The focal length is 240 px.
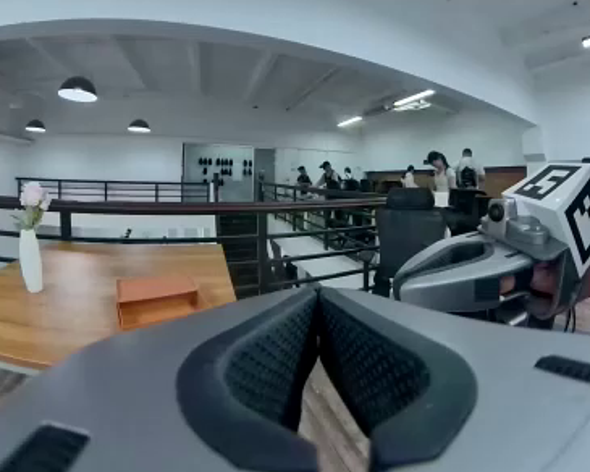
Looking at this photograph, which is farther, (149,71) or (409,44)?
(149,71)

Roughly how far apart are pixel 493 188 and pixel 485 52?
332.8 cm

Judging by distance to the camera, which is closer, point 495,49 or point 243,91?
point 495,49

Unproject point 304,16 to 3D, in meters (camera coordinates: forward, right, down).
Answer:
(1.544, 0.047, -1.849)

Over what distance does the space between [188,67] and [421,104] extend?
5882 mm

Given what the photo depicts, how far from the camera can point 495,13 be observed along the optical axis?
1.984m

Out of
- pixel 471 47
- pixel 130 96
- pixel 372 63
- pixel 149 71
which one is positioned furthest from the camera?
pixel 130 96

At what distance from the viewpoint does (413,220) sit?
1828 mm

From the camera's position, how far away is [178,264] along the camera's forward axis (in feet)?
4.007

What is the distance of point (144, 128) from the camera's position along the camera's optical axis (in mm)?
5745

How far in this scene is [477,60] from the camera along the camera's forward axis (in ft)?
7.723

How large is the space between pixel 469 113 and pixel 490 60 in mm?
2317

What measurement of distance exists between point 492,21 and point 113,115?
9.218 metres

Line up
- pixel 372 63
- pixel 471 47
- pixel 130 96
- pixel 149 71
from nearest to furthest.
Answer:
pixel 372 63 < pixel 471 47 < pixel 149 71 < pixel 130 96

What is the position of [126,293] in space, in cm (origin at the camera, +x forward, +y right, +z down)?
(74.7, -54.6, 20.9)

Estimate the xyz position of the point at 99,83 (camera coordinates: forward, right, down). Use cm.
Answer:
(468.2, -529.5, -360.9)

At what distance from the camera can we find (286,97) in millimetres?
6499

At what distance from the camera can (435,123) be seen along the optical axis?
5.128 metres

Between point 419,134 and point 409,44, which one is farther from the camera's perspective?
point 419,134

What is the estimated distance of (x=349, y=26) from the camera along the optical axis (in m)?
1.693

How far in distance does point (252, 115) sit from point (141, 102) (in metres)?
3.373

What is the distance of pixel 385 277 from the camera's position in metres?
1.874

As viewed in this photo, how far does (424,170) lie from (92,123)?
9.307 m
